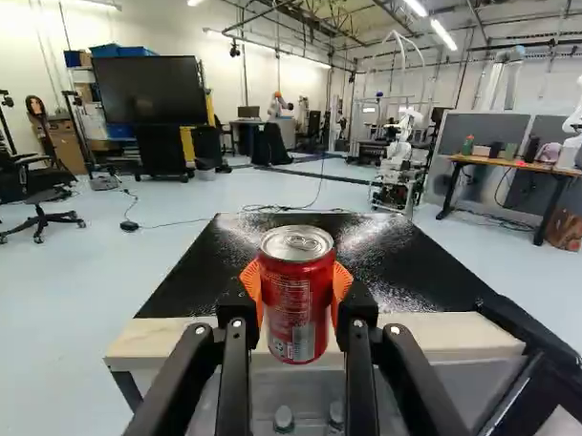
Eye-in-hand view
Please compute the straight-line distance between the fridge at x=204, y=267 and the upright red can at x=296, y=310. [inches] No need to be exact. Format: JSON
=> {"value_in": 9}
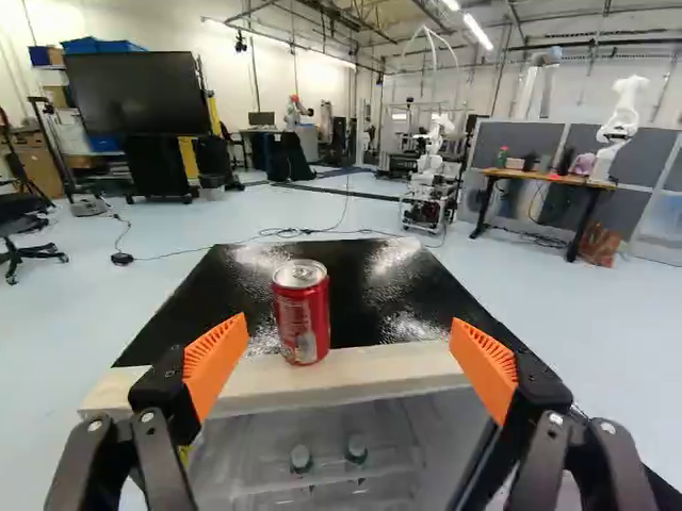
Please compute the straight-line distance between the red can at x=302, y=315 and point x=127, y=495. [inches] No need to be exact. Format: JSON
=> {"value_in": 41}
